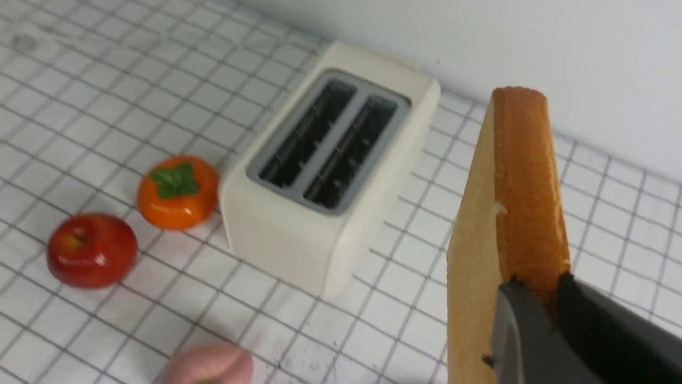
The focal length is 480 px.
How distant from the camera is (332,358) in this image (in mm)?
490

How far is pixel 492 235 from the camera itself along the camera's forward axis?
0.393 ft

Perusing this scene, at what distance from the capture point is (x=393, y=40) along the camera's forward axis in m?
0.647

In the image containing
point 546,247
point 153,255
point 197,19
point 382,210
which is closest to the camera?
point 546,247

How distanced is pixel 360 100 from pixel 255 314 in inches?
9.72

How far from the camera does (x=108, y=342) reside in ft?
1.593

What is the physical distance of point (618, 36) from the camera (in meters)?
0.504

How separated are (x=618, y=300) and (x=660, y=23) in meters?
0.289

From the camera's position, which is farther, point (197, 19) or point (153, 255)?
point (197, 19)

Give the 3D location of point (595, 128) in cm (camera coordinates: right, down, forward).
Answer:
(30.5, -9.1, 60.7)

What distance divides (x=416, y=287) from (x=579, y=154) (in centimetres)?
28.3

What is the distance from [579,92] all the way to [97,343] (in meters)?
0.598

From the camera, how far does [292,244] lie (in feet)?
1.284

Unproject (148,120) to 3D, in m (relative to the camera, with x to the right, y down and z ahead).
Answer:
(-0.260, -0.103, 0.622)

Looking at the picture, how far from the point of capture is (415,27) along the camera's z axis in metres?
0.614

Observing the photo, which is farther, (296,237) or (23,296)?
(23,296)

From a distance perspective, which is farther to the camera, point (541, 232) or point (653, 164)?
point (653, 164)

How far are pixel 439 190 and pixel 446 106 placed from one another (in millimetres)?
131

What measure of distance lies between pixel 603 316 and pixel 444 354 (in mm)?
431

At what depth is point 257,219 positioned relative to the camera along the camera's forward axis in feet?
1.260

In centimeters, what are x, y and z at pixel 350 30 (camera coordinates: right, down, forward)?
(-0.1, -23.5, 66.7)

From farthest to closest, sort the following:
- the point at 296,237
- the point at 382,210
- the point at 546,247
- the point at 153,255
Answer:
the point at 153,255, the point at 382,210, the point at 296,237, the point at 546,247

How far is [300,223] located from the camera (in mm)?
377
